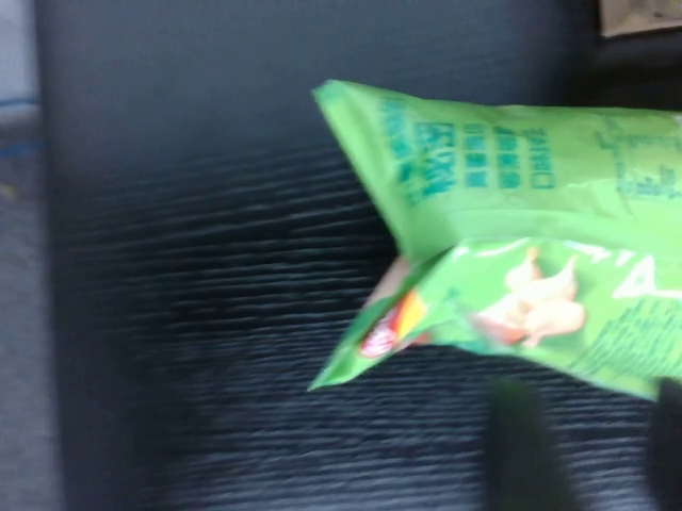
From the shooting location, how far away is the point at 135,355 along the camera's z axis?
0.963ft

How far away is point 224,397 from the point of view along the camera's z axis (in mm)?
289

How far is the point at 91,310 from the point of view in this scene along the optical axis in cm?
29.9

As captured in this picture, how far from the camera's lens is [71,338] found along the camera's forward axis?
0.300 meters

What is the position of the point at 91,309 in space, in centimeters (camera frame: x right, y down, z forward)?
(-11.4, 2.1, 29.9)

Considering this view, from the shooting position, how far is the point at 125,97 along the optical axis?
305 millimetres

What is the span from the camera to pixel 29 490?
298 mm

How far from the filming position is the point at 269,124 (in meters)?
0.296

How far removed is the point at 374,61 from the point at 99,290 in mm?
164

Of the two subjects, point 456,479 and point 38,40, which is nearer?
point 456,479

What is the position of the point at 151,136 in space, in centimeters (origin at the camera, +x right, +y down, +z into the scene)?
(-8.7, -6.0, 30.2)

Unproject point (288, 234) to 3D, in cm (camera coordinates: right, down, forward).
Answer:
(-2.2, -1.3, 28.9)

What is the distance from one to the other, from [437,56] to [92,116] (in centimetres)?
16.3

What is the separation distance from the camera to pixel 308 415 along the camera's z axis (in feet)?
0.935

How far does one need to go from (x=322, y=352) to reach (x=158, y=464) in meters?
0.089

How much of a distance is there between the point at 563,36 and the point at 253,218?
15.7cm

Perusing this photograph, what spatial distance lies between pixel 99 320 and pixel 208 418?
6.8 cm

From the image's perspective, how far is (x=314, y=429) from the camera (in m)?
0.284

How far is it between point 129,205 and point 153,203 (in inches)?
0.46
